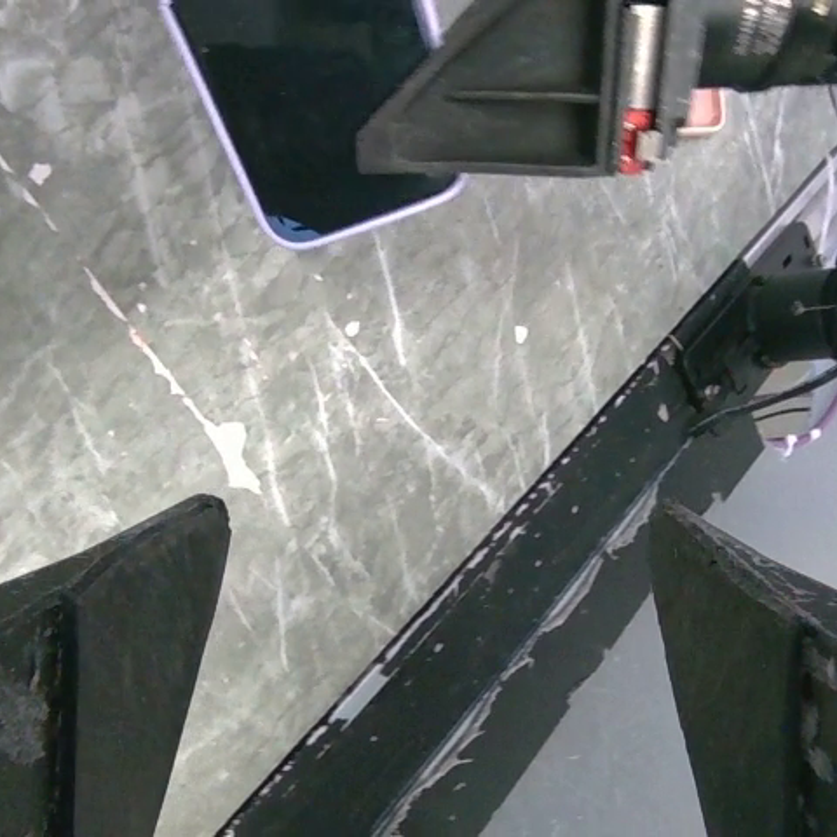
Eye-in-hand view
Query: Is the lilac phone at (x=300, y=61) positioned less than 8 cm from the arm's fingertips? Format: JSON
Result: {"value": false}
